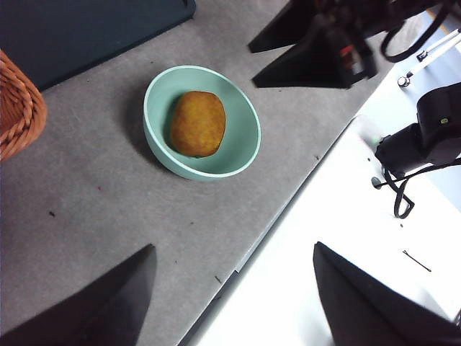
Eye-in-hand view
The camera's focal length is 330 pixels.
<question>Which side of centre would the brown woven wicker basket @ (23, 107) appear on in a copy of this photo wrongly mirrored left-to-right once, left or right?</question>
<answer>right</answer>
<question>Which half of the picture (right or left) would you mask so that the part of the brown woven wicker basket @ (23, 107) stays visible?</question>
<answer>right</answer>
